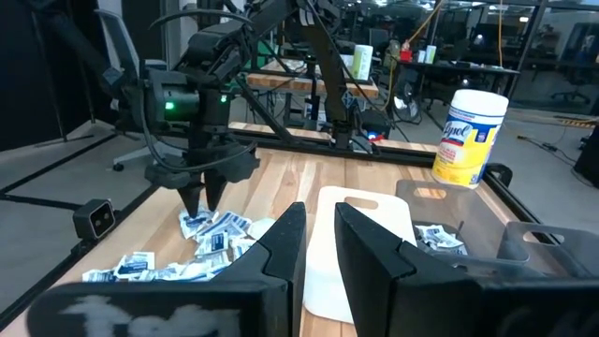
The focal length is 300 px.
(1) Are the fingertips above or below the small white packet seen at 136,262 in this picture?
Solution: The fingertips appear above the small white packet seen at 136,262 in the picture.
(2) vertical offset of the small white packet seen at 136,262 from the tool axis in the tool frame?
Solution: You need 22 centimeters down.
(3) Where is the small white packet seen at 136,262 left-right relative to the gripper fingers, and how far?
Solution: Something like 24 centimeters left.
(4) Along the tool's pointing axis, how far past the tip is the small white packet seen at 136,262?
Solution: Estimated 25 centimeters.
